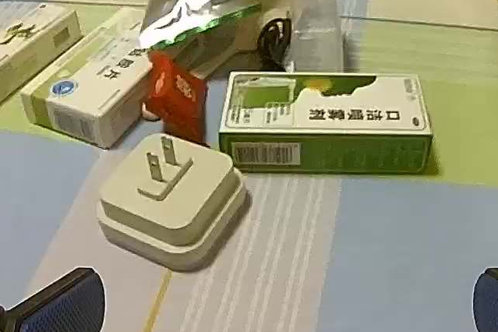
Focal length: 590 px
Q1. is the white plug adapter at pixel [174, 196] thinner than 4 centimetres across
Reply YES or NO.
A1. NO

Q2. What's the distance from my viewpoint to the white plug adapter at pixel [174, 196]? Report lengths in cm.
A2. 28.1 centimetres.

